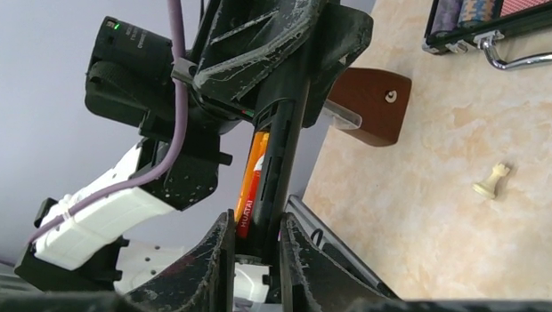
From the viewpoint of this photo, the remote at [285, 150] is 14.3 centimetres away.
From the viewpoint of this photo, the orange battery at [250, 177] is 14.9 centimetres away.
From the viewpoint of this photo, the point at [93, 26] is 66.3 centimetres away.
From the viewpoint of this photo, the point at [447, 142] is 49.2 centimetres away.
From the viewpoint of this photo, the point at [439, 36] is 49.8 centimetres away.
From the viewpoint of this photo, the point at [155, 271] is 47.7 centimetres away.
